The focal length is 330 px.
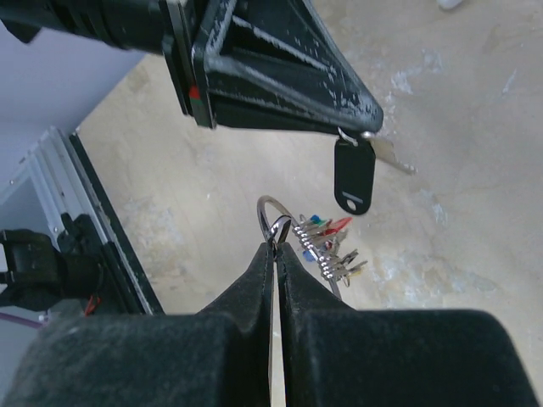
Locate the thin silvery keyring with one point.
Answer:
(271, 211)

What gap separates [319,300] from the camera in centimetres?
8.0

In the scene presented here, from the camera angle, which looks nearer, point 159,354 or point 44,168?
point 159,354

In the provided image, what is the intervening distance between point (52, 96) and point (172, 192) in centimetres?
29.2

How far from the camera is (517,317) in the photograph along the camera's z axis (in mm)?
305

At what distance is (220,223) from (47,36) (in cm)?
38.0

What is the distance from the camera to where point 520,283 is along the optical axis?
308mm

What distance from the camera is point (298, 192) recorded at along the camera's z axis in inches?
16.03

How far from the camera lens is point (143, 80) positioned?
0.542m

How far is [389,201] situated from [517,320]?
161 mm

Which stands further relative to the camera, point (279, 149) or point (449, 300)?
point (279, 149)

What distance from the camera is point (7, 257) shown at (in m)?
0.357

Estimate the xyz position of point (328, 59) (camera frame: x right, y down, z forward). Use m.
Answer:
(0.024, -0.068, 0.151)

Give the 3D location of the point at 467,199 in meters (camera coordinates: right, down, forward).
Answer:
(0.194, -0.008, 0.337)

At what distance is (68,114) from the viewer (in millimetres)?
593

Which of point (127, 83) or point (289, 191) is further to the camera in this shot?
point (127, 83)

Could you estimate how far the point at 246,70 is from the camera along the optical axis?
0.129m

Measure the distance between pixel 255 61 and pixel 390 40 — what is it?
322 mm

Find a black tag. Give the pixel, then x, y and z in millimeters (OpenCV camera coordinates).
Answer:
[351,179], at (37, -14, 164)
